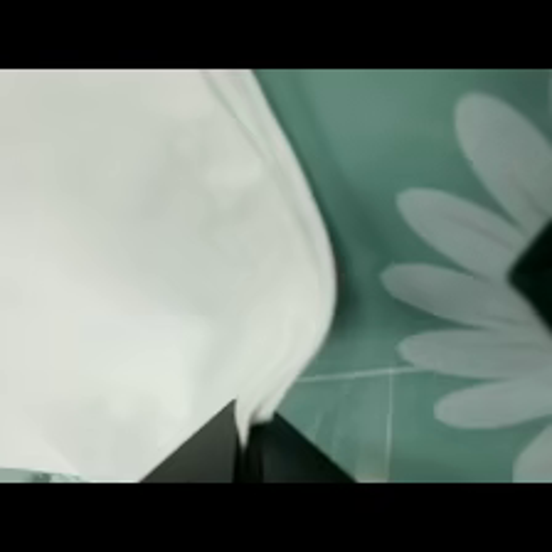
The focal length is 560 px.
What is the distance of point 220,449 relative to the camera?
149 millimetres

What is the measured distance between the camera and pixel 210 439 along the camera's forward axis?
0.155 meters

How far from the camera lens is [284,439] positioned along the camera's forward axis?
156 mm
